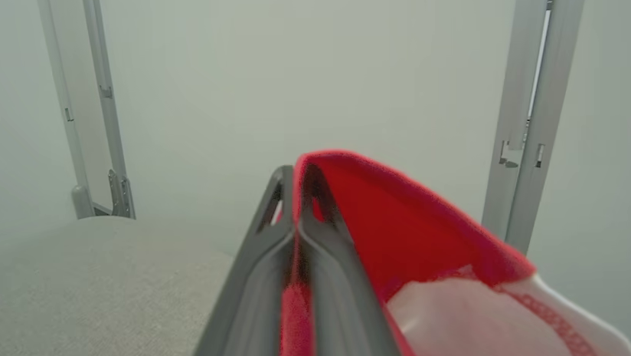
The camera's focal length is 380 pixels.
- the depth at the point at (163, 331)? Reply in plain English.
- 39.1 cm, roughly.
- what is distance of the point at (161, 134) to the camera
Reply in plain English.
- 83.1 cm from the camera.
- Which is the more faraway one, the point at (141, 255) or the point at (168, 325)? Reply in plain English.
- The more distant is the point at (141, 255).
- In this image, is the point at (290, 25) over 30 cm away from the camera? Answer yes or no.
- yes
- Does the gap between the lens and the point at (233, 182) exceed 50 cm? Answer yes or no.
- yes
